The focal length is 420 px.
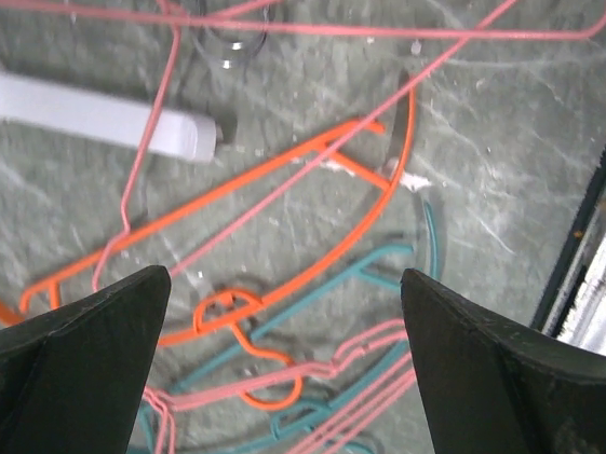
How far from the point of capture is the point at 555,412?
0.07 m

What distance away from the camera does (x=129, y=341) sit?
11.9cm

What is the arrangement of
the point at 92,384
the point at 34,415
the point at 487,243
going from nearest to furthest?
the point at 34,415, the point at 92,384, the point at 487,243

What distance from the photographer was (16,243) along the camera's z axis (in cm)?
34.7

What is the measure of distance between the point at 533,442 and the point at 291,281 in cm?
25.2

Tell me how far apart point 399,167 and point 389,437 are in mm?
251

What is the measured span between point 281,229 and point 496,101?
6.69 inches

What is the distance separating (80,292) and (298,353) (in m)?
0.19

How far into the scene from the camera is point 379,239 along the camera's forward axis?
0.31 metres

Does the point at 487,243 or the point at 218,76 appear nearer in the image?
the point at 218,76

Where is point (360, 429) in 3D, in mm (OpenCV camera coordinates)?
(49, 174, 361)

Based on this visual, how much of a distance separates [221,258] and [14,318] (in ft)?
0.65

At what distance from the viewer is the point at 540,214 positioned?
11.60 inches

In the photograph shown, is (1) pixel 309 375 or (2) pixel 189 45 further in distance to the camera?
(1) pixel 309 375

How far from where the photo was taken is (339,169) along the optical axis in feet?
0.98

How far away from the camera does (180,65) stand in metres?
0.28

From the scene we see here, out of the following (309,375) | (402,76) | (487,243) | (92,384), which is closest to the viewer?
(92,384)

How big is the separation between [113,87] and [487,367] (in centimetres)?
29.7

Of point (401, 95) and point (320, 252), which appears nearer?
point (401, 95)

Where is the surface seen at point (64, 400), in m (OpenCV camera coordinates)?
(-0.050, 0.036, 0.087)

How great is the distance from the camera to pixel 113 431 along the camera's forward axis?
0.11 m

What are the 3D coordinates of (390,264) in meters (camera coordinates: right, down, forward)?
(0.066, 0.028, 0.319)

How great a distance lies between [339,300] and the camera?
334mm
